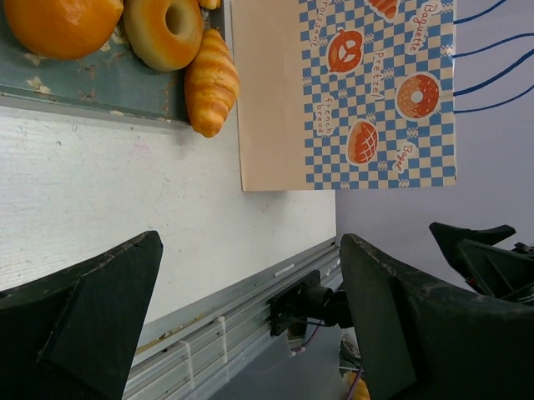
From the camera's view, which side of the orange pastry located at (x=60, y=29) should I push, right or left, to slide it away from the donut located at (x=163, y=28)?
Answer: right
In a per-half count of items, which half's total, right or left, does the orange pastry located at (x=60, y=29) add to?
Answer: left
If this photo were mirrored left to right, would the part of the tray located at (x=110, y=81) end up on the right half?
Answer: yes
If someone blew on the tray located at (x=110, y=81) from the side facing away from the middle of the photo, which way would it drift in the image, left or right?
Answer: right
